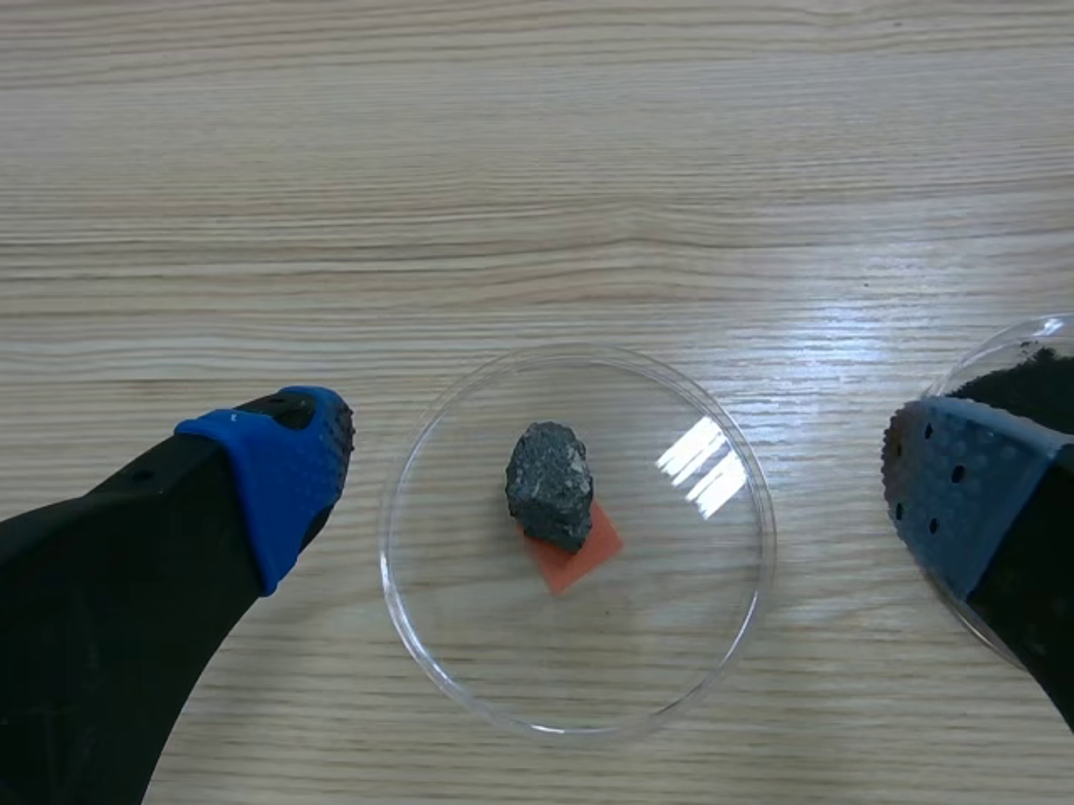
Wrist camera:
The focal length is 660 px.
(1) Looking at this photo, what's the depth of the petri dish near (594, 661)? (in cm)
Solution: about 15.6cm
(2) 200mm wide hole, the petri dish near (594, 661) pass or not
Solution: yes
